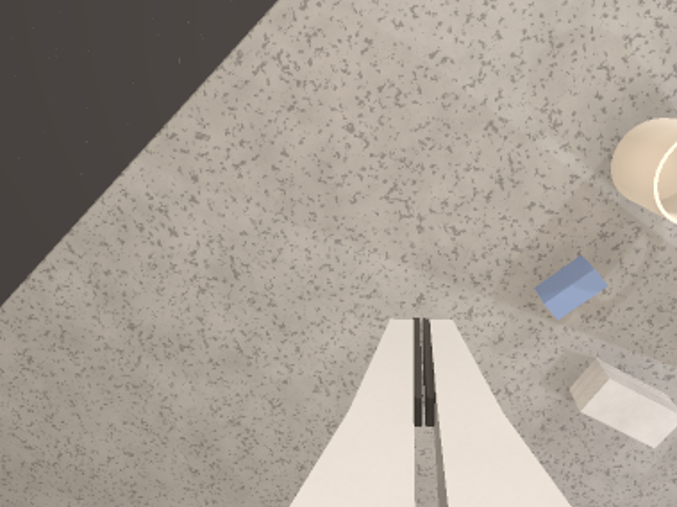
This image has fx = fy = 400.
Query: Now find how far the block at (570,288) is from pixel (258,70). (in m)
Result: Just about 0.372 meters.
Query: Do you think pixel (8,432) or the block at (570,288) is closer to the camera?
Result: The block at (570,288), I think.
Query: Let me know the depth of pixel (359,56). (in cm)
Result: Maybe 36.1 centimeters.
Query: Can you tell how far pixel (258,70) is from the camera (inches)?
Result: Approximately 15.2 inches.
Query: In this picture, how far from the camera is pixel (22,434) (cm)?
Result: I'd say 64.0 centimeters.
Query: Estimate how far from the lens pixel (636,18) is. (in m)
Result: Looks like 0.297 meters.
